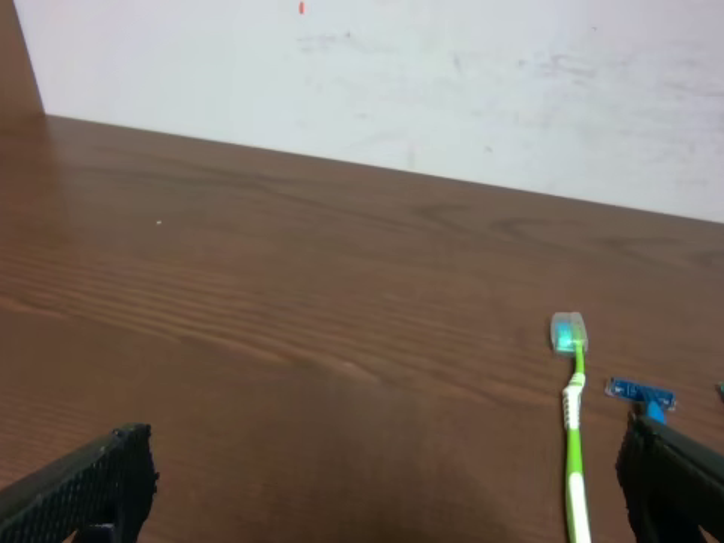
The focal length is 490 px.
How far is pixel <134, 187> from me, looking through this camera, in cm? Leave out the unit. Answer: 52.1
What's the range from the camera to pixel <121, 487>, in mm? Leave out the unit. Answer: 84
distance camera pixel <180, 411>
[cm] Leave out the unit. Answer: 29.0
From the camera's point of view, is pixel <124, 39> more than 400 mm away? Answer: Yes
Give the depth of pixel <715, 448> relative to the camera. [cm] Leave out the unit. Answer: 29.2
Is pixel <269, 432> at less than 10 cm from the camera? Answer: No
